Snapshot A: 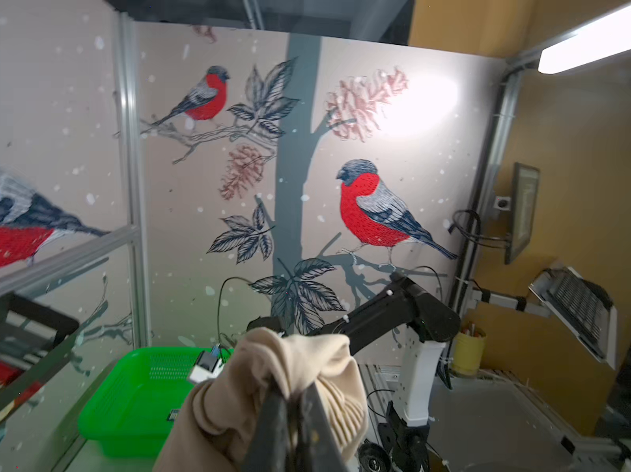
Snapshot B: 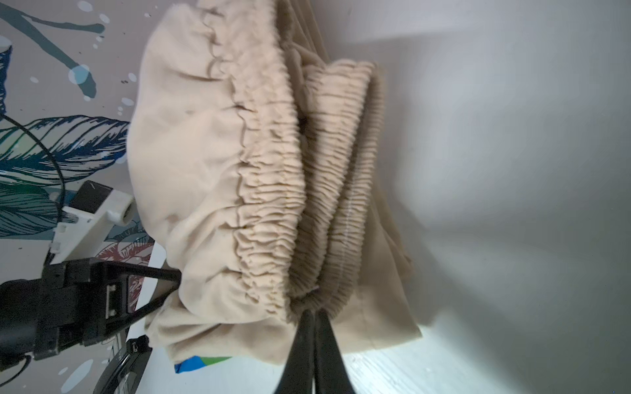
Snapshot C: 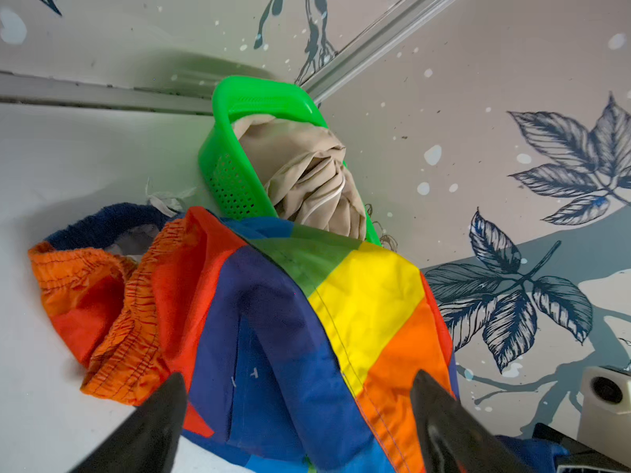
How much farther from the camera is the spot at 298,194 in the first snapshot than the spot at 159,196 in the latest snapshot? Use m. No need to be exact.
0.50 m.
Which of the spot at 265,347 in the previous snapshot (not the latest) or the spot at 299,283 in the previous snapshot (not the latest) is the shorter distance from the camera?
The spot at 299,283 in the previous snapshot (not the latest).
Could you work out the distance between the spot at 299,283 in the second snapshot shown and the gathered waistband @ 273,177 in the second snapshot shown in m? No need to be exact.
0.05 m.
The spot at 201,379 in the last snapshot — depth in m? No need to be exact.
0.17 m.
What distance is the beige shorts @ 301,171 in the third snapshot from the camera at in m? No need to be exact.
0.31 m.
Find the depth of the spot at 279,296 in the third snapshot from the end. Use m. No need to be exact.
0.86 m.
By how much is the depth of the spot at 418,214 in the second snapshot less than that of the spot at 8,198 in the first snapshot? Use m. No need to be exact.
0.29 m.
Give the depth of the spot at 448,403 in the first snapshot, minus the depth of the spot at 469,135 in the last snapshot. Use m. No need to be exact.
0.37 m.
